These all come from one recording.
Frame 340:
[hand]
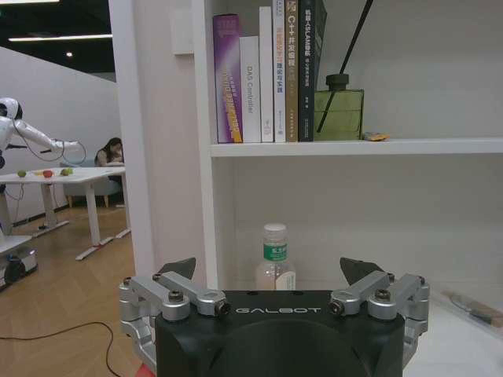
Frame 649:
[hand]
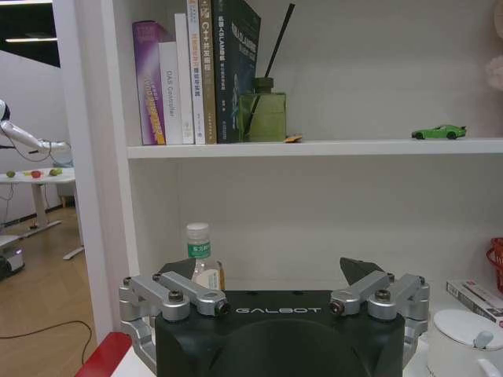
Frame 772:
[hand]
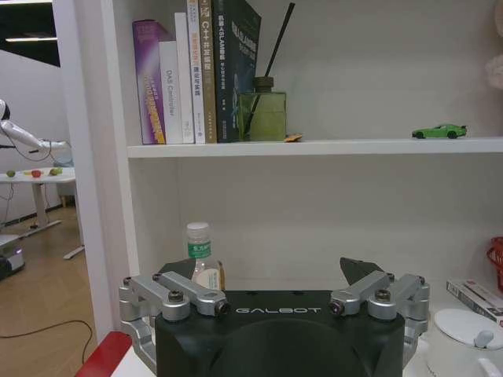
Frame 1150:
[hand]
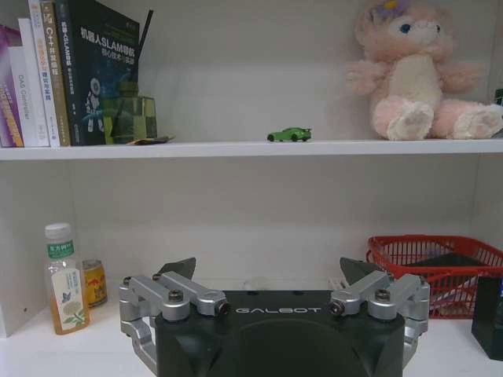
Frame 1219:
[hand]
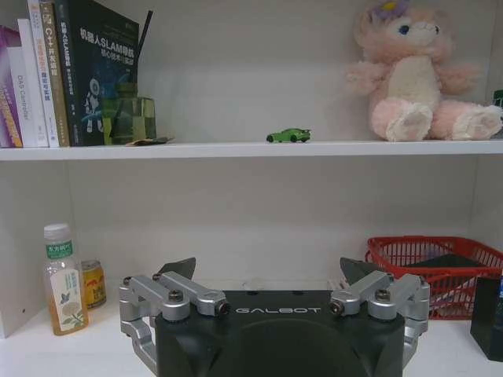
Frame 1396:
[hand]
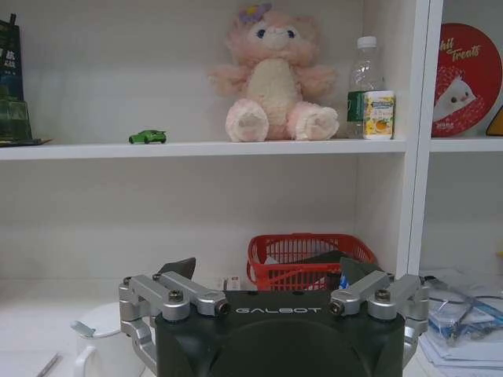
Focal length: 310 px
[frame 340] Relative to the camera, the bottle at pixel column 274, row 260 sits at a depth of 0.524 m.
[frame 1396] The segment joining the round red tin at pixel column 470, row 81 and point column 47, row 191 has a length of 0.968 m.
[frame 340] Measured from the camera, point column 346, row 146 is 0.457 m away.
